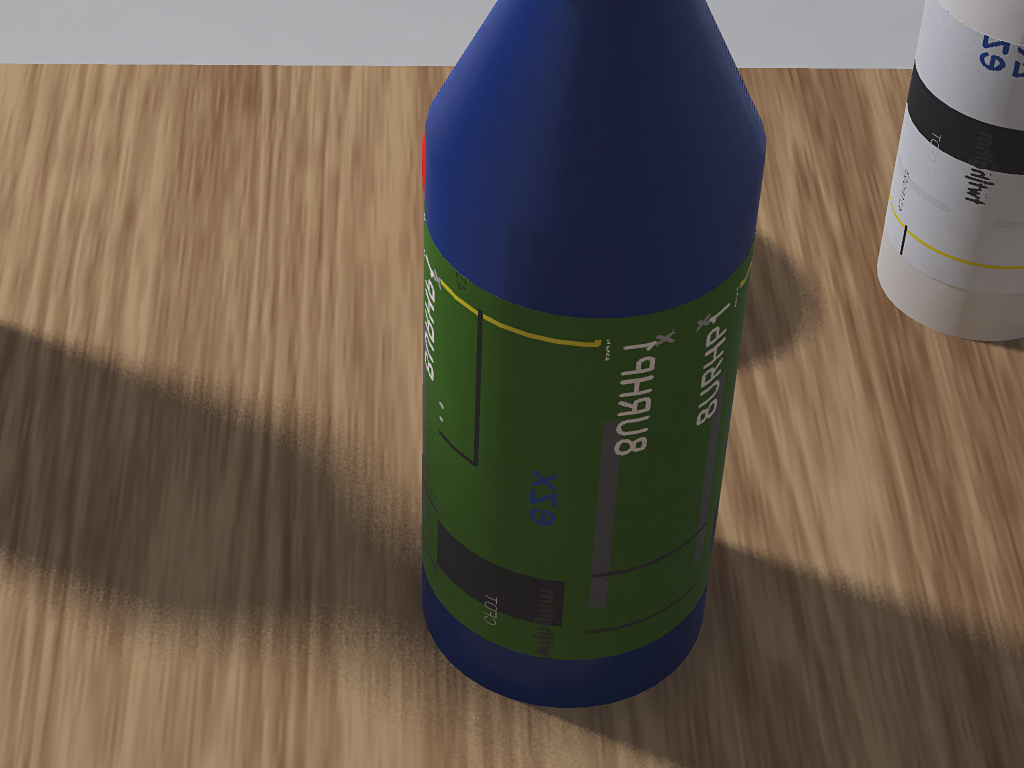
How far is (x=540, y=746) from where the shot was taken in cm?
44.3

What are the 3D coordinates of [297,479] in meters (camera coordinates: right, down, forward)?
(-0.048, 0.021, 0.496)

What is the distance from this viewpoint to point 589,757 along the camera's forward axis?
44.2cm

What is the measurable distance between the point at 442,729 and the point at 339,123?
207mm

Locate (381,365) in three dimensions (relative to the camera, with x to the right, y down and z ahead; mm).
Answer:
(-31, -4, 525)

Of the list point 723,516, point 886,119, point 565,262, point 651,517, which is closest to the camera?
point 565,262

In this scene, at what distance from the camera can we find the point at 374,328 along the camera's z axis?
535 millimetres

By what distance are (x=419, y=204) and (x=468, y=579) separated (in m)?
0.159

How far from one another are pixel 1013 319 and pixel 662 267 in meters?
0.185

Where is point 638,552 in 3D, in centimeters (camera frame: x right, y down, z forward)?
(2.4, 3.2, 42.3)

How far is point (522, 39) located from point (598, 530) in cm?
9.9

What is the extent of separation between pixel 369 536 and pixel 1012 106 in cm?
17.0

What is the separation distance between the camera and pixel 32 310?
536mm

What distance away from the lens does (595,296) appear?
0.377 m

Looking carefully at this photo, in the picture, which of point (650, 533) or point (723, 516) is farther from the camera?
point (723, 516)

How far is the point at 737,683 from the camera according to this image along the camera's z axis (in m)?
0.457

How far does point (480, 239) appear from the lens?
0.378 metres

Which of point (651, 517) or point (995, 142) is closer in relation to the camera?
point (651, 517)

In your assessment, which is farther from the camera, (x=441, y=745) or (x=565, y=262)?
(x=441, y=745)

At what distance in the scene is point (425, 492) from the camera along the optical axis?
0.442m

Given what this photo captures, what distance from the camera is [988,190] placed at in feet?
1.670

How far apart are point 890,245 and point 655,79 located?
193 mm

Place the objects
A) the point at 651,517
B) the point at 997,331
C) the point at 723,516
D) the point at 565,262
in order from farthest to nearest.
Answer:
the point at 997,331
the point at 723,516
the point at 651,517
the point at 565,262
